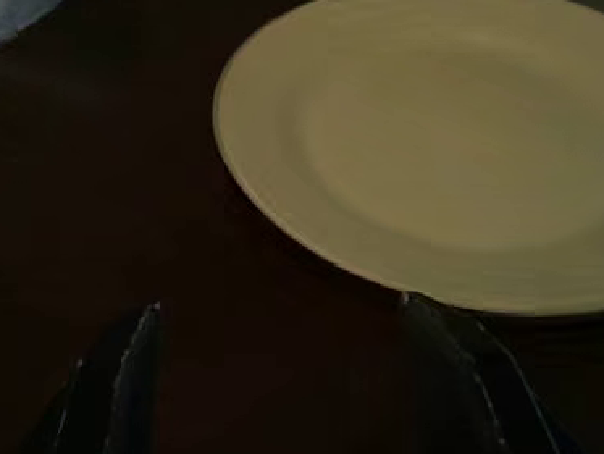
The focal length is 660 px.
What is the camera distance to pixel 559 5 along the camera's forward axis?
350 millimetres

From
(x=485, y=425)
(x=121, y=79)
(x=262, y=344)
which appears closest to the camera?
(x=485, y=425)

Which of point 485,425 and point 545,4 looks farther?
point 545,4

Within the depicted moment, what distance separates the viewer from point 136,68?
1.117 feet

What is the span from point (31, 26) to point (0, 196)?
14.8 cm

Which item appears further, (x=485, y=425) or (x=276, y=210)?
(x=276, y=210)

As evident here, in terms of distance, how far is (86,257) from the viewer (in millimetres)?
242

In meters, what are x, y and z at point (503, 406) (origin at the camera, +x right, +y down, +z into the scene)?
(0.023, 0.021, 0.079)

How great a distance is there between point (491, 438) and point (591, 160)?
24.1 centimetres

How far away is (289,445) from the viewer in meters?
0.194

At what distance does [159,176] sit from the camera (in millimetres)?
278

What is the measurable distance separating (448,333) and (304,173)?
17.7 cm

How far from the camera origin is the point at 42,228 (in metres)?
0.252

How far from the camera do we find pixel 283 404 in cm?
20.4

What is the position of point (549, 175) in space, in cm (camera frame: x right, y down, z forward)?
(10.1, -2.1, 28.4)

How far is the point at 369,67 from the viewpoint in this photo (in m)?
0.325

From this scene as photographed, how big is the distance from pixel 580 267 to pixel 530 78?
126mm

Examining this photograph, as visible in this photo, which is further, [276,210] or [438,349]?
[276,210]

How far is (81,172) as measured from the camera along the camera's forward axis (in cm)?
27.7

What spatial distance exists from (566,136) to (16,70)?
0.271m

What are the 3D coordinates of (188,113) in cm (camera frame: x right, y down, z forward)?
(-5.5, -5.4, 31.2)

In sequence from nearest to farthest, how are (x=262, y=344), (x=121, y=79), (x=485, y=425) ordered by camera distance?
1. (x=485, y=425)
2. (x=262, y=344)
3. (x=121, y=79)

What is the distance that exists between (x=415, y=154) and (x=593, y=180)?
0.071 metres
